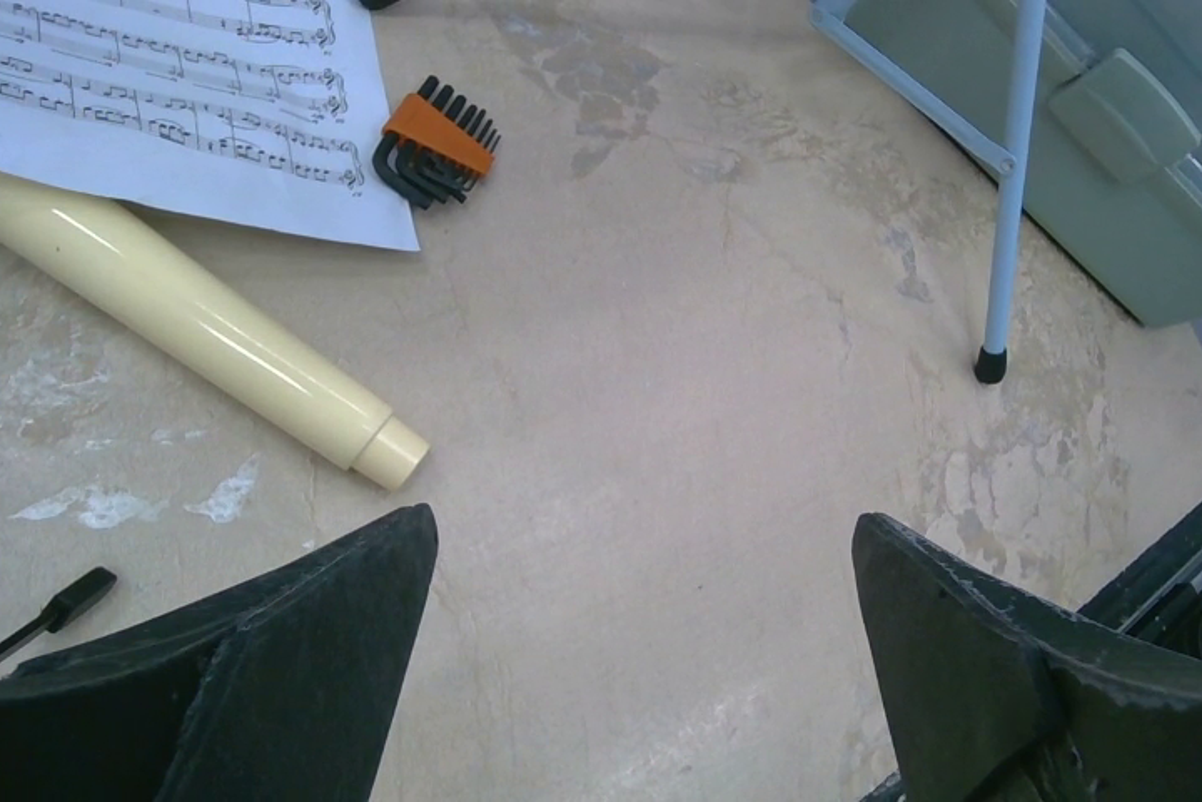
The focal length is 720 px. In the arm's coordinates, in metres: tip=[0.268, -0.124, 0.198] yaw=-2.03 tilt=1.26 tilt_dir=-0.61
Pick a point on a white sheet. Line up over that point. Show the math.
White sheet: pixel (194, 107)
Where the gripper would land: (464, 611)
Gap right in the image ~ -0.137 m
Gap up in the image ~ 0.188 m
Image right, in the arm's axes = (cos(yaw), sin(yaw)) = (cos(-2.03), sin(-2.03)) = (-0.443, -0.896)
Image up, in the arm's axes = (-sin(yaw), cos(yaw)) = (0.896, -0.443)
Move = gap right * image right + gap up * image up = -0.137 * (-0.443, -0.896) + 0.188 * (0.896, -0.443) = (0.229, 0.039) m
Goal = tip + move = (0.268, -0.124) + (0.229, 0.039) = (0.497, -0.085) m
Distance to move = sqrt(0.229**2 + 0.039**2) = 0.232 m
Already lined up (within 0.02 m)? 0.232 >= 0.02, so no
